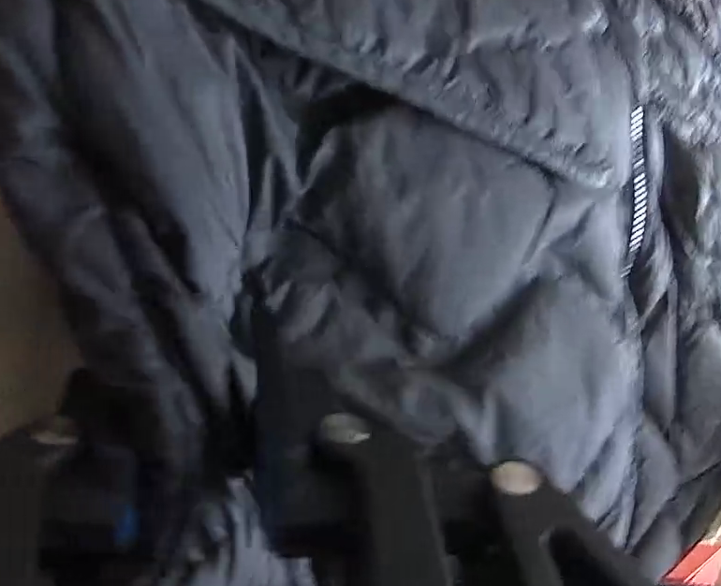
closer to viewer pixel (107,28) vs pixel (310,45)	pixel (107,28)
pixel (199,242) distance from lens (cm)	9.9
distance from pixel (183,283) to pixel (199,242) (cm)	0.8
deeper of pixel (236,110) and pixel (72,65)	pixel (236,110)
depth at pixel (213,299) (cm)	10.0
